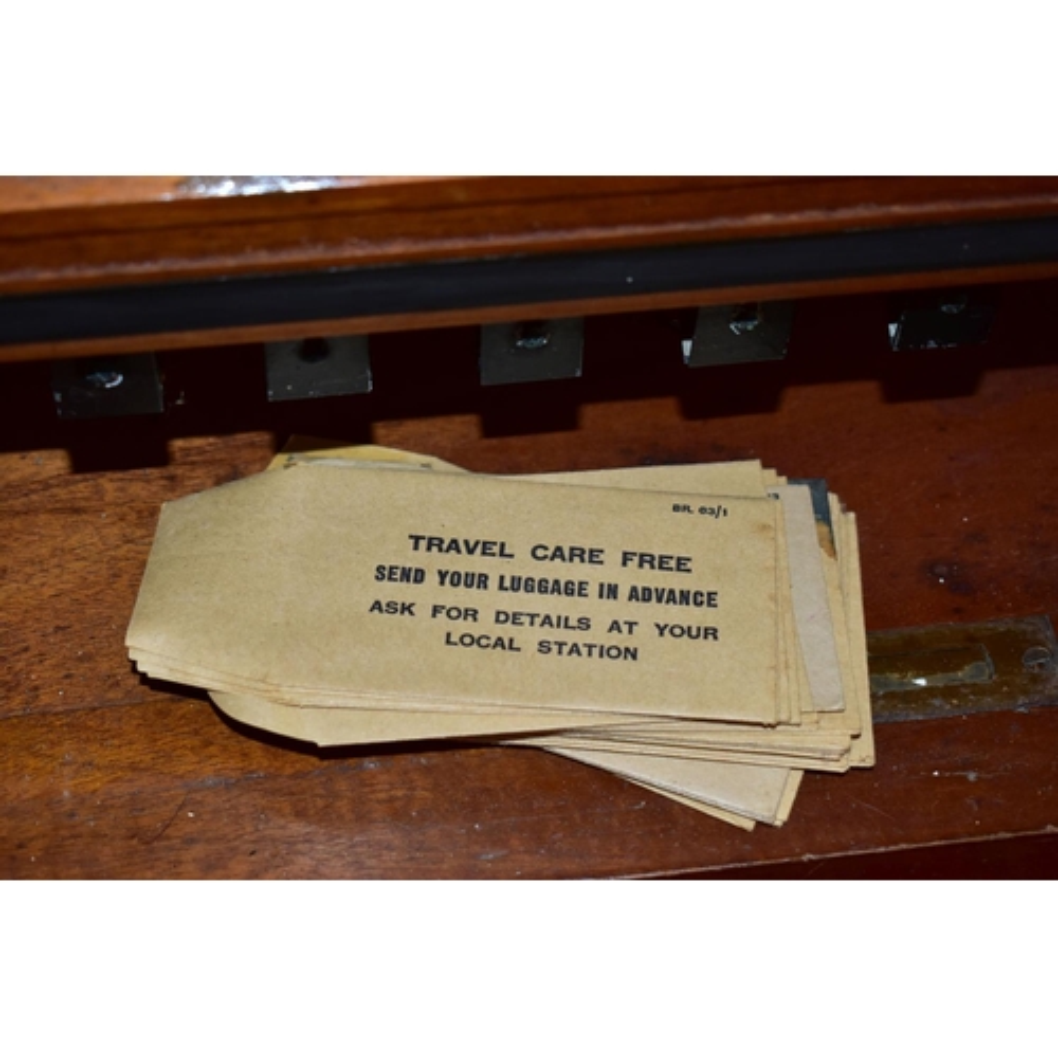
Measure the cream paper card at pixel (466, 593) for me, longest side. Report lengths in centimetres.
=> About 11.0 cm, I think.
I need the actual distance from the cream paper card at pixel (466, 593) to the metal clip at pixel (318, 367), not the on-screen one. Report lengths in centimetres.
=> ~4.9 cm
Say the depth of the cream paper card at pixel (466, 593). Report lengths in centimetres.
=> 49.5 cm, roughly.
